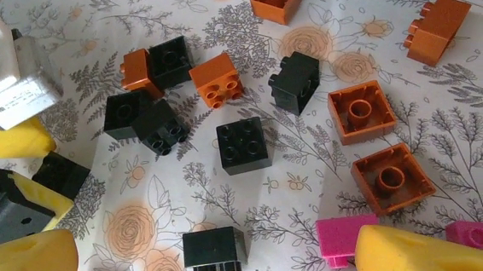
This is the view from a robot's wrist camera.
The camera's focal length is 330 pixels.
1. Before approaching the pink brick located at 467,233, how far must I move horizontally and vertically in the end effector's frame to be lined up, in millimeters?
128 millimeters right, then 51 millimeters down
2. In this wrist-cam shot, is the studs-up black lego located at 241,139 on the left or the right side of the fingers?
right
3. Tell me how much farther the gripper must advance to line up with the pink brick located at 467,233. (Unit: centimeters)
5.5 centimeters
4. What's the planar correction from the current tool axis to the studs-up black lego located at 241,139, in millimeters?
19 millimeters right, then 37 millimeters down
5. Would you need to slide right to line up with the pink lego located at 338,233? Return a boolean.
true
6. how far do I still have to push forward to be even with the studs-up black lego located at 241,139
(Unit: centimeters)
12.9 centimeters
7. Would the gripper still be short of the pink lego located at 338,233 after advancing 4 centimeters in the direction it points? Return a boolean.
true
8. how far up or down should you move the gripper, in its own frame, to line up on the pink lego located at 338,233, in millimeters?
58 millimeters down
